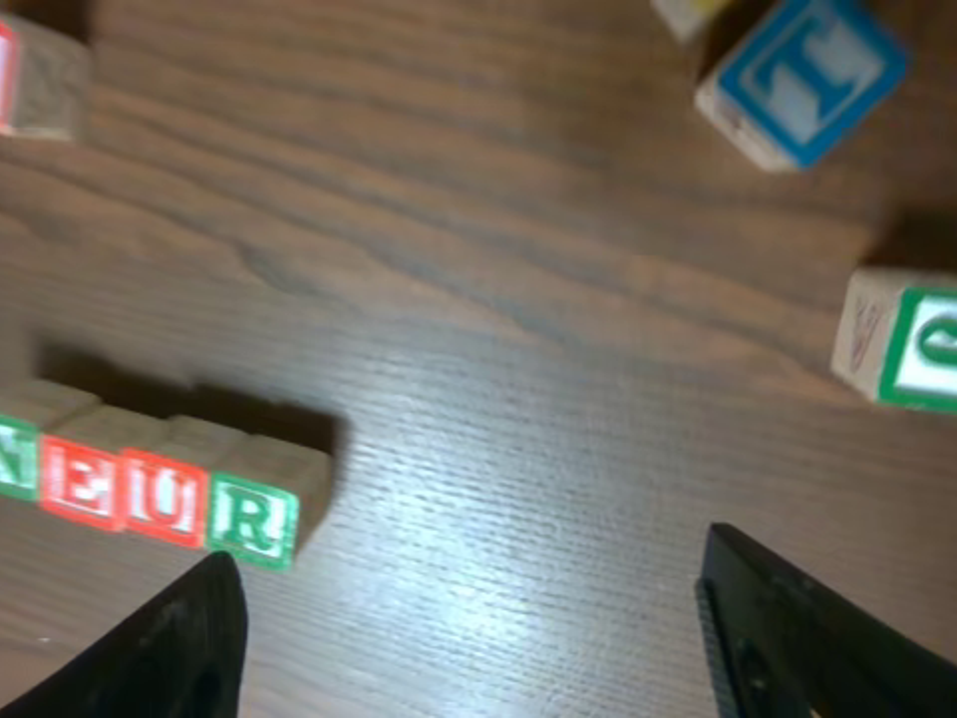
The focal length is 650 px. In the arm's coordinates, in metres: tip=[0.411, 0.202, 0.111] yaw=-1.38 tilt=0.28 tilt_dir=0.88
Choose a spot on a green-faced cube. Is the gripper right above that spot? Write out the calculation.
Green-faced cube: pixel (934, 340)
Where the gripper would land: (521, 389)
Error right in the picture ≈ 0.102 m
Error up in the picture ≈ 0.026 m
Picture right, in the arm's axes = (cos(yaw), sin(yaw)) = (cos(-1.38), sin(-1.38)) = (0.190, -0.982)
Picture up, in the arm's axes = (-sin(yaw), cos(yaw)) = (0.982, 0.190)
Move = error right * picture right + error up * picture up = 0.102 * (0.190, -0.982) + 0.026 * (0.982, 0.190) = (0.045, -0.095) m
New position = tip + move = (0.411, 0.202) + (0.045, -0.095) = (0.456, 0.107) m
Length of the move = sqrt(0.045^2 + (-0.095)^2) = 0.105 m
Lined up (within 0.02 m)? 0.105 >= 0.02, so no
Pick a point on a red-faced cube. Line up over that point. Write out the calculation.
Red-faced cube: pixel (164, 469)
Where the gripper would land: (521, 389)
Error right in the picture ≈ -0.111 m
Error up in the picture ≈ -0.026 m
Picture right, in the arm's axes = (cos(yaw), sin(yaw)) = (cos(-1.38), sin(-1.38)) = (0.190, -0.982)
Picture up, in the arm's axes = (-sin(yaw), cos(yaw)) = (0.982, 0.190)
Move = error right * picture right + error up * picture up = -0.111 * (0.190, -0.982) + (-0.026) * (0.982, 0.190) = (-0.047, 0.104) m
New position = tip + move = (0.411, 0.202) + (-0.047, 0.104) = (0.364, 0.306) m
Length of the move = sqrt((-0.047)^2 + 0.104^2) = 0.114 m
Already lined up (within 0.02 m)? 0.114 >= 0.02, so no
